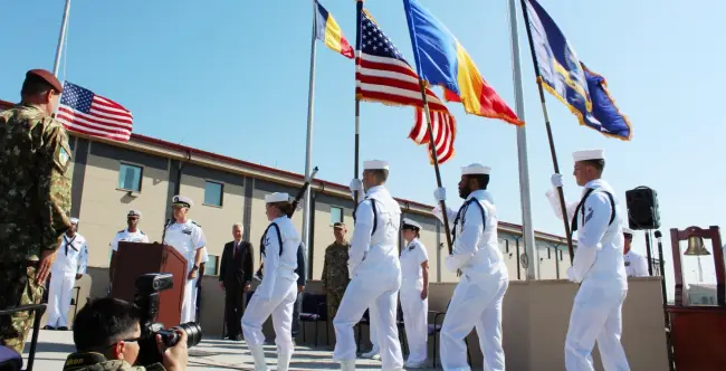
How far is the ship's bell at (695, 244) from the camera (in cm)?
767.2
